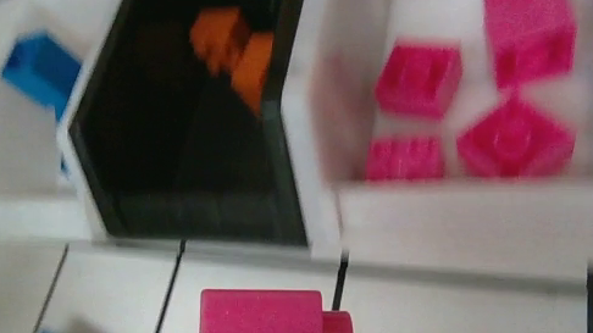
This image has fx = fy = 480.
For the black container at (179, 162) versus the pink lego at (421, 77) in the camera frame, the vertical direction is down.
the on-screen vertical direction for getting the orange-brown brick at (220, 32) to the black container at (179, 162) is down
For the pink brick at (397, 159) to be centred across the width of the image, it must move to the left.
